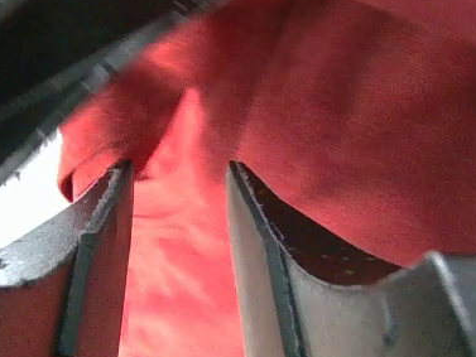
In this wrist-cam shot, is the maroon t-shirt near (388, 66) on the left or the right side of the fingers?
Right
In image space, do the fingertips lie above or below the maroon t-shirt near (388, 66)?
Below
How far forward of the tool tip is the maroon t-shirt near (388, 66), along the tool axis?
12 millimeters
